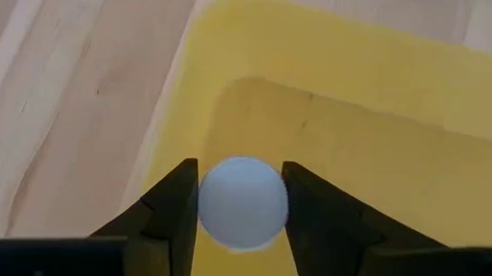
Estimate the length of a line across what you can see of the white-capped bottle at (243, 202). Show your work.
Physical size: about 2.6 cm
Edges: (243, 156), (243, 251)
Size in pixels = 251 - 156 = 95 px
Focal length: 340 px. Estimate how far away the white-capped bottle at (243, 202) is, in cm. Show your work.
Depth = focal length * physical size / size in pixels = 340 * 2.6 / 95 = 9.3 cm
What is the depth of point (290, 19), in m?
0.182
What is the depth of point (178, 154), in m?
0.173
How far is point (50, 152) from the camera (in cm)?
17.5
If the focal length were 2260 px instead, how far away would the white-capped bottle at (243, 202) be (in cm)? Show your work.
Depth = focal length * physical size / size in pixels = 2260 * 2.6 / 95 = 61.9 cm
